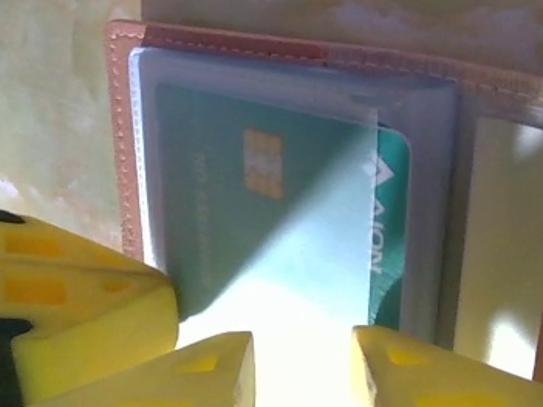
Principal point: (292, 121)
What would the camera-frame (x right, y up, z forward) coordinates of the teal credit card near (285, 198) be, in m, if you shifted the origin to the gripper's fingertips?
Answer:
(-0.003, 0.024, 0.004)
